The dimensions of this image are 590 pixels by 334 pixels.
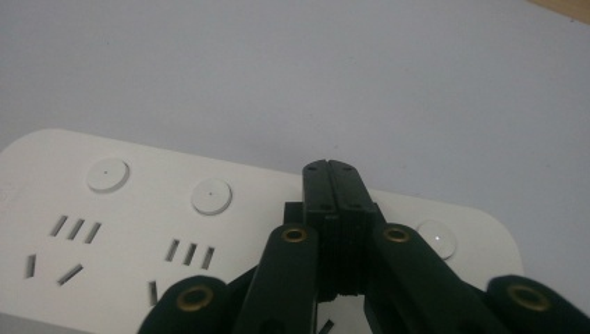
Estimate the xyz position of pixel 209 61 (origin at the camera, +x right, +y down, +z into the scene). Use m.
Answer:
(-0.056, -0.069, 0.199)

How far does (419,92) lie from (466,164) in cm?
5.6

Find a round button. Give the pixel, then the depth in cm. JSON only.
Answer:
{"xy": [437, 238], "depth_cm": 10.8}

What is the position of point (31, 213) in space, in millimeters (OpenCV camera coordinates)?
(-93, 17, 107)

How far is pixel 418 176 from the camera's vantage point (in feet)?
0.526

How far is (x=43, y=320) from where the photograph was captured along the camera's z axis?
0.089 m

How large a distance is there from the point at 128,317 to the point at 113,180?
0.050m

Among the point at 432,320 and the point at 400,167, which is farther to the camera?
the point at 400,167

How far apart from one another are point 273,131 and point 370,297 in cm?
11.7

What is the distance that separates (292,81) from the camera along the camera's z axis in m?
0.192

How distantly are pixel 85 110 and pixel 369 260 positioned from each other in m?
0.179

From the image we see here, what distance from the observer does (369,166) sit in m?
0.162

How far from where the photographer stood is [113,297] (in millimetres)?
93

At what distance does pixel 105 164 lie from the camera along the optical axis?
0.117m

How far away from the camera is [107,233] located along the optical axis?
10.4 centimetres

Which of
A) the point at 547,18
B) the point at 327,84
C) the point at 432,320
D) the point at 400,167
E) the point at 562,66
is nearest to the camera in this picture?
the point at 432,320

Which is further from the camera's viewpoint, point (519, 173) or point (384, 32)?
point (384, 32)

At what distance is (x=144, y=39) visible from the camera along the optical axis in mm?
207
